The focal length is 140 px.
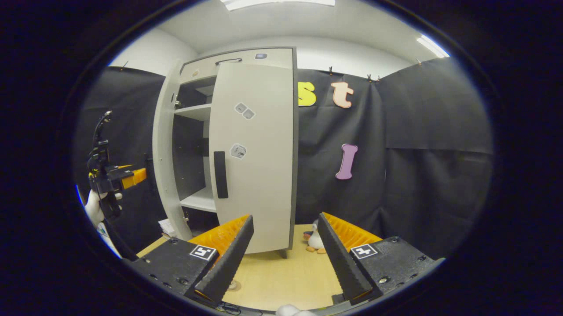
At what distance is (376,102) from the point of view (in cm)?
87.1

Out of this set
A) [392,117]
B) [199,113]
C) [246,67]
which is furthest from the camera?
[392,117]

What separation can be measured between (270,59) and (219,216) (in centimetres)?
69.0

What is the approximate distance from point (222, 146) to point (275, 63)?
0.422m

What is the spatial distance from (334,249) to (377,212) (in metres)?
1.231

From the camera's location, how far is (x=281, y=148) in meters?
0.422

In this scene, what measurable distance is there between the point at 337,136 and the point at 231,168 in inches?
31.91

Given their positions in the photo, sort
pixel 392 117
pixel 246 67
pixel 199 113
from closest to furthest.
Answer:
pixel 246 67 → pixel 199 113 → pixel 392 117

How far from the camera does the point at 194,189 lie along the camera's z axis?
0.592 meters

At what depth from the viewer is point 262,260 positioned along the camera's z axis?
1.767 ft

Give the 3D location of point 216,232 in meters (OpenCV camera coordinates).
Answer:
(-0.059, 0.073, 0.101)

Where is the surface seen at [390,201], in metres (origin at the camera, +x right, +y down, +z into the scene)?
(0.876, 0.370, 0.830)

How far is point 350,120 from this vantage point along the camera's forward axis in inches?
36.54

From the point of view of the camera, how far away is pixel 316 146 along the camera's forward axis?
3.067 ft

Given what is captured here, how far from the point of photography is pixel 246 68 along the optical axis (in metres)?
0.341

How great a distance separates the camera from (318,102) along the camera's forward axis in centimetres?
92.9

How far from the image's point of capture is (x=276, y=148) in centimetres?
41.7

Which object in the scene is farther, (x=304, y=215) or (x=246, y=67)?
(x=304, y=215)

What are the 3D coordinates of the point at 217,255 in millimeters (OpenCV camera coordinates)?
(-43, 72, 65)

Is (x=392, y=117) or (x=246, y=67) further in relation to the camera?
(x=392, y=117)

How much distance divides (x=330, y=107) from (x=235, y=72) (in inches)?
30.91

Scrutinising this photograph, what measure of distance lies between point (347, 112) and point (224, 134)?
927mm

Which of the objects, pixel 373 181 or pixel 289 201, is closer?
pixel 289 201
